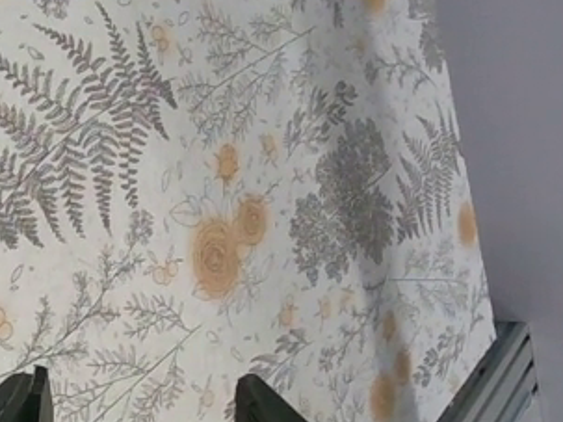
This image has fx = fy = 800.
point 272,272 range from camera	19.4 inches
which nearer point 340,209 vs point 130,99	point 130,99
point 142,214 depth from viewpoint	15.7 inches
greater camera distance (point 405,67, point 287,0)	point 405,67
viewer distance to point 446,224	28.2 inches
